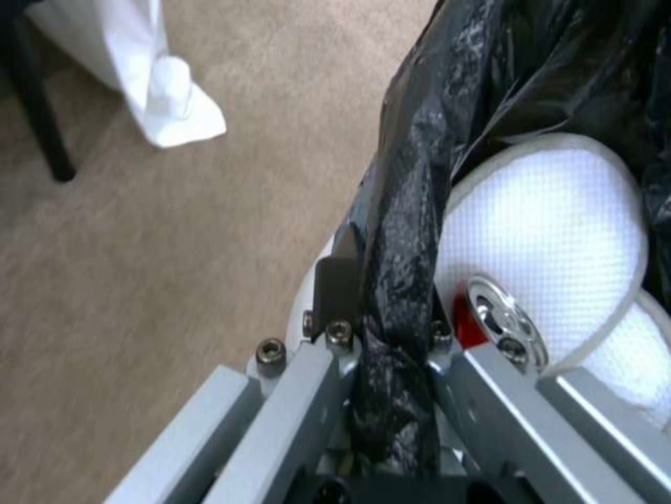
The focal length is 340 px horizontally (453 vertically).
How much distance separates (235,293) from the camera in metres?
0.464

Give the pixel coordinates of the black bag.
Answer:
(402, 230)

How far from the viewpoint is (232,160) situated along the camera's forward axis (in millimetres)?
539

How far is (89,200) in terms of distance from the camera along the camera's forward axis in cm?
44.0

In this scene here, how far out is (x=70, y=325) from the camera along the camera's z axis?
383mm

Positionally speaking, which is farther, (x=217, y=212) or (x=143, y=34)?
(x=217, y=212)

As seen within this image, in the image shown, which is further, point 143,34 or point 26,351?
point 143,34

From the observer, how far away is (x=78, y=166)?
452 mm

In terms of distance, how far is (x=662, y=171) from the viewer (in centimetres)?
17.5

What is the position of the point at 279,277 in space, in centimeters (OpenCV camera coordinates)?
(-7.8, 2.9, 49.3)

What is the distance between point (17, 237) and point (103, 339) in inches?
5.26

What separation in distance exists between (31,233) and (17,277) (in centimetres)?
4.3

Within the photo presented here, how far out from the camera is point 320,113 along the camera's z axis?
2.102ft

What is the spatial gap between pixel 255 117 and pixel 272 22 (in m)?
0.202

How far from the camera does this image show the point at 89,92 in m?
0.496

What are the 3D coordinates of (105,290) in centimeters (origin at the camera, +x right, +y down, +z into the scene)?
(-27.3, 3.7, 40.9)

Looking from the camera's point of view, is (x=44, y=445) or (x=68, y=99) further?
(x=68, y=99)

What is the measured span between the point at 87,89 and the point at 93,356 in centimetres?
30.2
